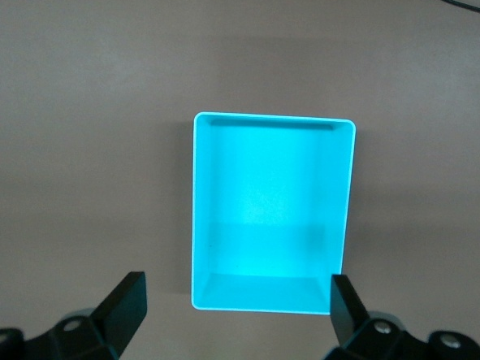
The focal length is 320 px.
Question: For alignment with the turquoise bin seen at x=272, y=214, is a rightward move of the end effector required?
Answer: Yes.

Question: What's the remaining forward stroke to the turquoise bin seen at x=272, y=214? In cm, please. Just the number.
Answer: 38.1

